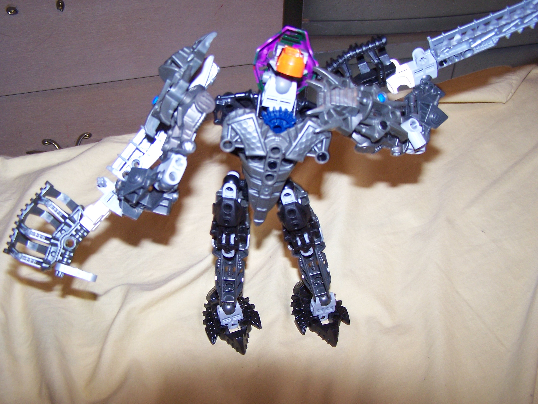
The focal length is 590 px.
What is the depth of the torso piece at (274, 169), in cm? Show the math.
Opposite edges: (255, 111), (255, 223)
Real size ≈ 6.5 cm
Size in the image = 223 - 111 = 112 px
Depth = focal length × real size / size in the image = 590 × 6.5 / 112 = 34.2 cm
